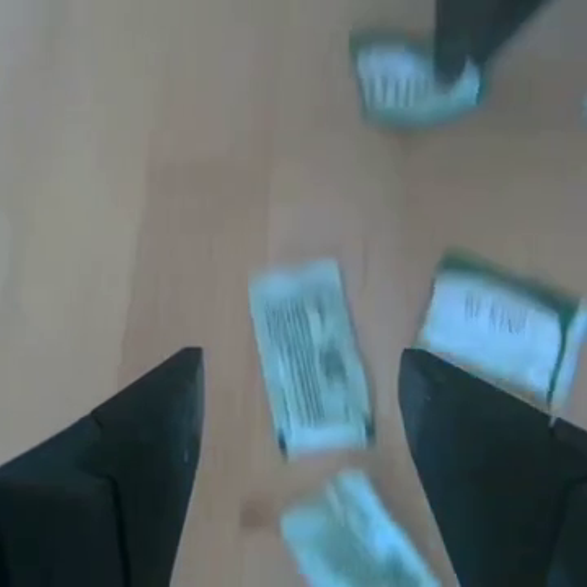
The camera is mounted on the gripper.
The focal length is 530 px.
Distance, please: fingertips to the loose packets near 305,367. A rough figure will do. 0.07 m.
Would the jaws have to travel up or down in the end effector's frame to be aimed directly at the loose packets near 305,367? Down.
